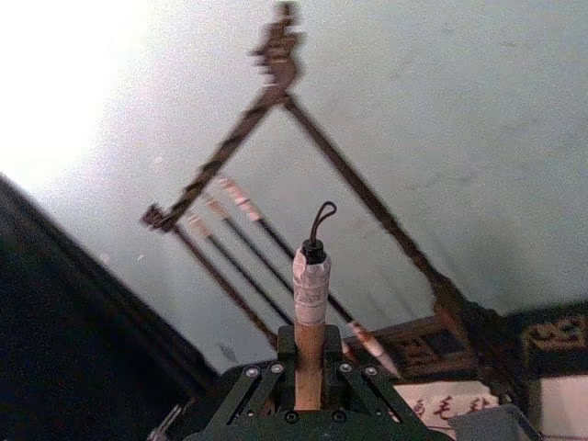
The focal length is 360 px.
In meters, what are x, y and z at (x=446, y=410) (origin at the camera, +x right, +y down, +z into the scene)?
(0.156, 0.191, 0.362)

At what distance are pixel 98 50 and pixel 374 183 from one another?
0.443m

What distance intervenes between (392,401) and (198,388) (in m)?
1.026

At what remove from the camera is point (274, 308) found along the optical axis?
0.412m

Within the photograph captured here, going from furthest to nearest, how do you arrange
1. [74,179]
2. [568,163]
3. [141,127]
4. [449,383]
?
[74,179] → [141,127] → [449,383] → [568,163]

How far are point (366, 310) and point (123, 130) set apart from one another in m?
0.494

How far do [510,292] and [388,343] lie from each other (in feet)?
0.517

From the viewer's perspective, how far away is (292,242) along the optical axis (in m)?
0.541

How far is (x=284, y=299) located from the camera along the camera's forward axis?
2.112ft

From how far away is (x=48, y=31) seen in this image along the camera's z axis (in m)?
0.559

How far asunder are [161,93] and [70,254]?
2.373ft

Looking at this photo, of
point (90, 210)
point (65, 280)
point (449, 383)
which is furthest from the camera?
point (65, 280)

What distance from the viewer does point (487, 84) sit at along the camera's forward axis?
295 mm

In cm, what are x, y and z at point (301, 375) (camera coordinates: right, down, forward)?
(0.4, 6.9, 16.2)

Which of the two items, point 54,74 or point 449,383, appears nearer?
point 449,383

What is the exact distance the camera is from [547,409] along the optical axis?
0.293 meters

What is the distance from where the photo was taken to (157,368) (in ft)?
3.301

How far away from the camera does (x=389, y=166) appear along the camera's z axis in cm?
38.6

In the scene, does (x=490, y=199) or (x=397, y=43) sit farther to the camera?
(x=490, y=199)

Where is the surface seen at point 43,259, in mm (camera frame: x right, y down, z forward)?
(-678, 106, 979)

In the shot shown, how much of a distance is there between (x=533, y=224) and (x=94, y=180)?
0.781 m

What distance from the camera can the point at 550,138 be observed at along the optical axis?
29.4cm

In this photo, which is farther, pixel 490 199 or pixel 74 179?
pixel 74 179
